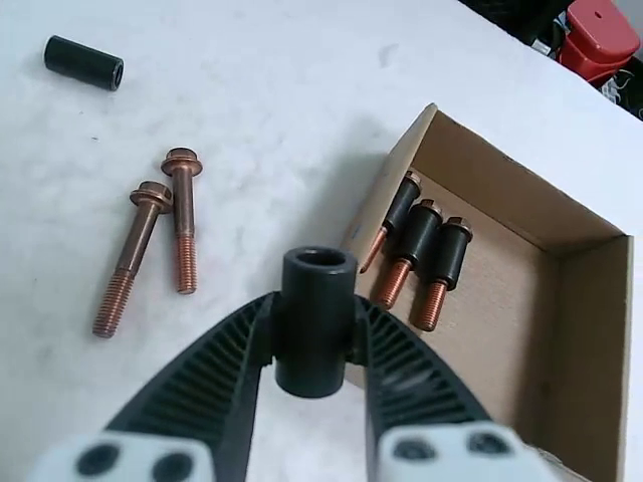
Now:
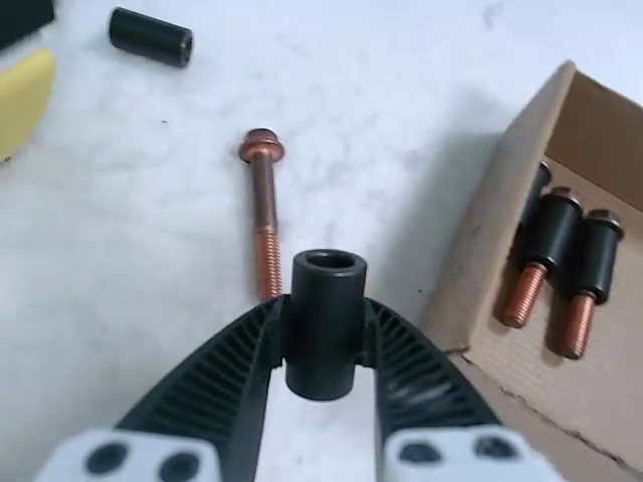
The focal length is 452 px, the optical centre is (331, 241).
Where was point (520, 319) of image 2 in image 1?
[389, 302]
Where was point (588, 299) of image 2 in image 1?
[441, 286]
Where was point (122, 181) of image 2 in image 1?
[56, 191]
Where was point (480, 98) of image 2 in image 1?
[370, 123]
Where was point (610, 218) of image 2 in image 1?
[462, 224]
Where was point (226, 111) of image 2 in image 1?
[150, 130]
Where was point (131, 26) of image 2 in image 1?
[65, 53]
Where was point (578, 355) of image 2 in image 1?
[431, 328]
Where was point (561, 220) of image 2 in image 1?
[424, 225]
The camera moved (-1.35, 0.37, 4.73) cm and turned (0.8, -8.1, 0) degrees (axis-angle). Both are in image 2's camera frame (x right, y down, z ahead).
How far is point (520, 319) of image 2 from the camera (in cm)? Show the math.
Match in image 1: (389, 302)
Lens distortion: small
Without the rotation = (389, 302) rotated by (-0.8, 8.1, 0) degrees = (456, 310)
Disparity in x = 456 − 520 = -64 px
Pixels from centre = 456 − 331 = 125 px
Depth = (focal length × move right − pixels from centre × move ahead) ÷ disparity = (452 × (-1.35) − 125 × 4.73) ÷ (-64) = (-610.2 − 591.25) ÷ (-64) = -1201.45 ÷ (-64) = 18.8 cm
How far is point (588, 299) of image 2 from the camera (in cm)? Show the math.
Match in image 1: (441, 286)
Lens distortion: small
Without the rotation = (441, 286) rotated by (-0.8, 8.1, 0) degrees = (512, 295)
Disparity in x = 512 − 588 = -76 px
Pixels from centre = 512 − 331 = 181 px
Depth = (focal length × move right − pixels from centre × move ahead) ÷ disparity = (452 × (-1.35) − 181 × 4.73) ÷ (-76) = (-610.2 − 856.13) ÷ (-76) = -1466.33 ÷ (-76) = 19.3 cm
